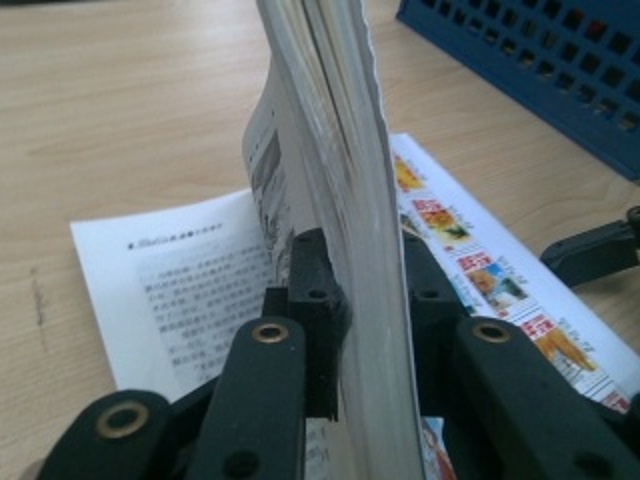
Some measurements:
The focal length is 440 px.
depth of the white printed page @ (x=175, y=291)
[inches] 6.8 in.
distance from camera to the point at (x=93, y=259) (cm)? I'd say 17.7 cm.
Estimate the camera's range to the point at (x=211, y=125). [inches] It's about 10.5 in away.
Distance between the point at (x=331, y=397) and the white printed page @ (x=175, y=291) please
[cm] It comes to 11.0 cm.
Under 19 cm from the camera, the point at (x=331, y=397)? Yes
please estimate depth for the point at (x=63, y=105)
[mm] 255 mm.
